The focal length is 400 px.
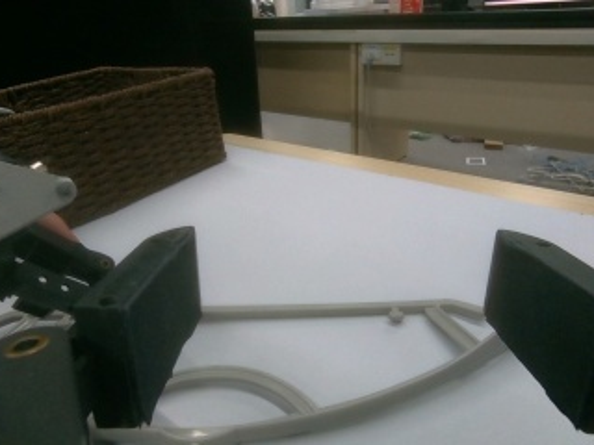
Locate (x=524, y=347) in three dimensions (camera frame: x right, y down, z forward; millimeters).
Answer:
(51, 28, 88)

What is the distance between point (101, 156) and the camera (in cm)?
42.9

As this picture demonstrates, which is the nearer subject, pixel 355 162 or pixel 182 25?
pixel 355 162

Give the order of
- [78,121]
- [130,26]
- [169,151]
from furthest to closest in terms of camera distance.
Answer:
[130,26]
[169,151]
[78,121]

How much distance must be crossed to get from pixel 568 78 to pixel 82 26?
1.312 metres

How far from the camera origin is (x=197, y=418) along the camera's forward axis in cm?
22.1

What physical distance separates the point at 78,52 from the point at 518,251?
0.961 m

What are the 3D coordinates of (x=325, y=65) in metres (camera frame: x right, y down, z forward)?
(0.108, -0.585, 1.500)

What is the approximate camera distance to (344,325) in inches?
10.76

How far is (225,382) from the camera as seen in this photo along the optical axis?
0.786ft

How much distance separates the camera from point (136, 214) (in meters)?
0.444

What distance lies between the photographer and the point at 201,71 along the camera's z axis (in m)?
0.508

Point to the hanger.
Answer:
[435,377]

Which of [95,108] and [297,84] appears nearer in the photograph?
[95,108]

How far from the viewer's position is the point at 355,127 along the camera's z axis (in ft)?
5.077

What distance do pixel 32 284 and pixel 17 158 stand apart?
24.4cm

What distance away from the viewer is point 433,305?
277 mm

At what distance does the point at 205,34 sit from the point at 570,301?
1131 millimetres
